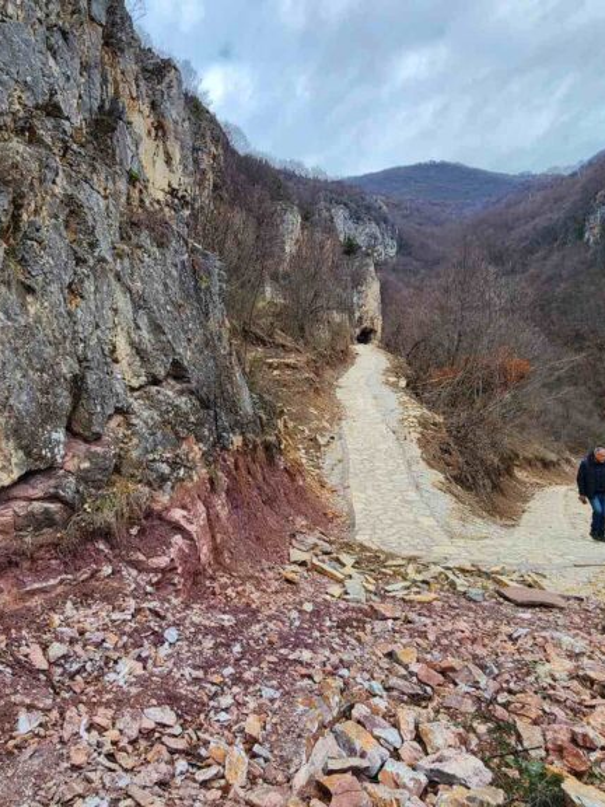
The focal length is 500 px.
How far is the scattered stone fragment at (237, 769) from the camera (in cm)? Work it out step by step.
Edges: (238, 745), (234, 786)
Real size: about 25.3 cm
Size in pixels = sqrt((238 - 234)^2 + (786 - 745)^2) = 41 px
Depth = focal length * real size / size in pixels = 500 * 25.3 / 41 = 308.5 cm
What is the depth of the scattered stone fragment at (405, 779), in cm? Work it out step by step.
Edges: (380, 768), (426, 786)
Real size: about 29.4 cm
Size in pixels = sqrt((426 - 380)^2 + (786 - 768)^2) = 49 px
Depth = focal length * real size / size in pixels = 500 * 29.4 / 49 = 300.0 cm
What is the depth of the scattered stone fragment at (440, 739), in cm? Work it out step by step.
Edges: (418, 735), (462, 735)
Real size: about 30.0 cm
Size in pixels = 462 - 418 = 44 px
Depth = focal length * real size / size in pixels = 500 * 30.0 / 44 = 340.9 cm
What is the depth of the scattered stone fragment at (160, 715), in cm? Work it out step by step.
Edges: (143, 712), (177, 718)
Real size: about 23.0 cm
Size in pixels = sqrt((177 - 143)^2 + (718 - 712)^2) = 35 px
Depth = focal length * real size / size in pixels = 500 * 23.0 / 35 = 328.6 cm
